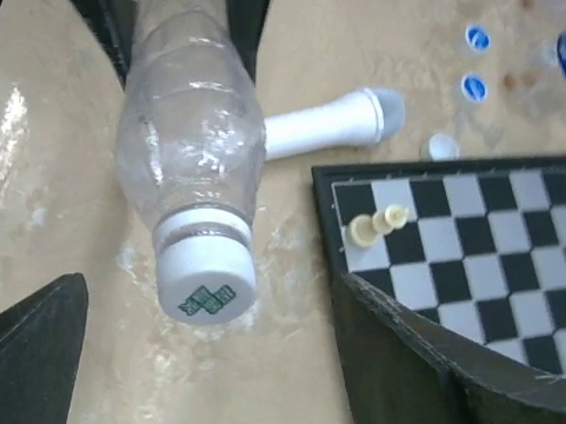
Suppose a sheet of paper hides the photo's left half. Would most of the chessboard at (514,254) be hidden?
No

Suppose the length of the white cap at (205,271) minus the length of the bottle at (189,156) came out below zero. Must something have gone wrong?
No

